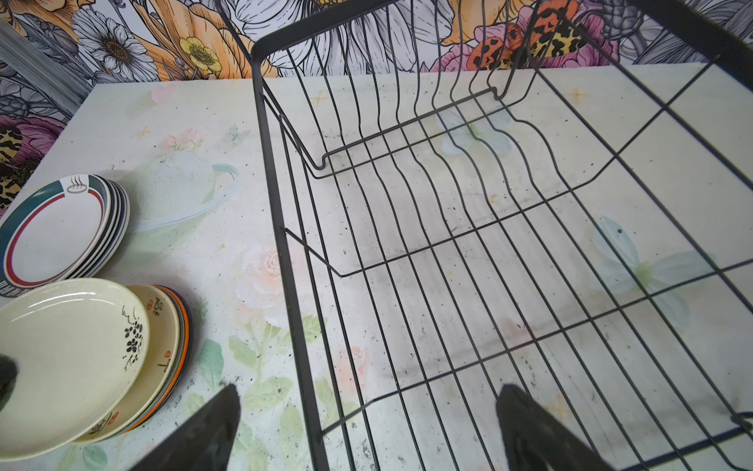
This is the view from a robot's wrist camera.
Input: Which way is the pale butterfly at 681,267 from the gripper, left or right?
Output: right
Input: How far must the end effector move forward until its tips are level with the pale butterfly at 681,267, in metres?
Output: 0.161
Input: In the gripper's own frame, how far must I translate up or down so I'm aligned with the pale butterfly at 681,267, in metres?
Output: 0.044 down
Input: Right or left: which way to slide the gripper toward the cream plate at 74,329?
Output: left
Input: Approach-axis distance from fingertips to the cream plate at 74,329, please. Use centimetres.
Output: 15.3
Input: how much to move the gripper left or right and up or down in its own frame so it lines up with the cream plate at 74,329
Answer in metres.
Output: 0.306 left and 0.106 down
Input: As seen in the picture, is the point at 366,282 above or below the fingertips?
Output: above
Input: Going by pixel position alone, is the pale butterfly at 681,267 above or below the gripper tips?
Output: above
